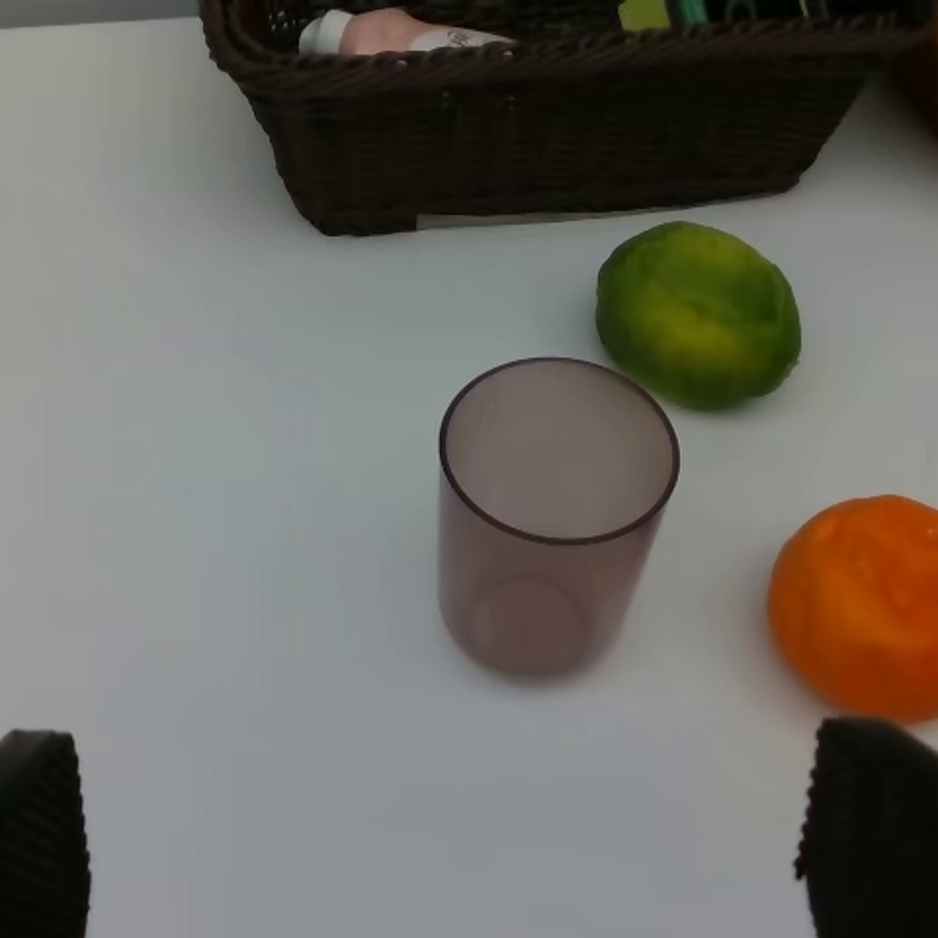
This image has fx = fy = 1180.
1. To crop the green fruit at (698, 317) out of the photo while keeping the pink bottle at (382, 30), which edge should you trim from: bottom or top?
Bottom.
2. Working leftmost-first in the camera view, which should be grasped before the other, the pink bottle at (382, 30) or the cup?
The pink bottle.
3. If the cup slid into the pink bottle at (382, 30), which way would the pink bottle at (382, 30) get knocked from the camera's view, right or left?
Left.
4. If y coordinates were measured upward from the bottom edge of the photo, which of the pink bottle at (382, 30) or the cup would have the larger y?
The pink bottle.
